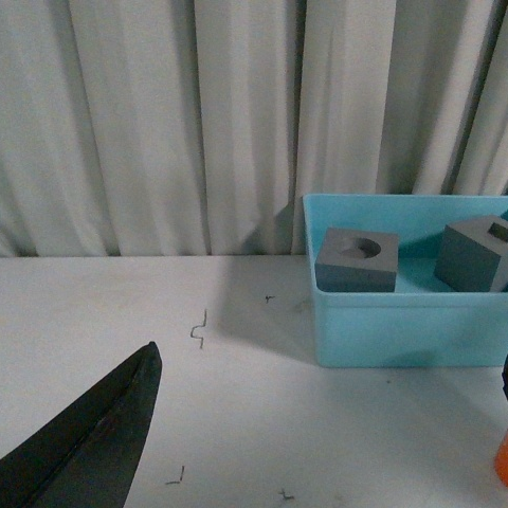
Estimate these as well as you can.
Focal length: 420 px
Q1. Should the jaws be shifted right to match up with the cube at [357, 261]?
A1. yes

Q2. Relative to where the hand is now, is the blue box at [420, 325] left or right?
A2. right

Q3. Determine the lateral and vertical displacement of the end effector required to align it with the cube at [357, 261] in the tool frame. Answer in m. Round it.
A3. 0.07 metres right; 0.16 metres down

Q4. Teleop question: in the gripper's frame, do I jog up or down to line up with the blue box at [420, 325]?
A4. down

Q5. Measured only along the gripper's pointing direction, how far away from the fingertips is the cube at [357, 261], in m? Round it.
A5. 0.32 metres

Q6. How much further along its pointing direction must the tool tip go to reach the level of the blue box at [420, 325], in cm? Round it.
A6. 24 centimetres

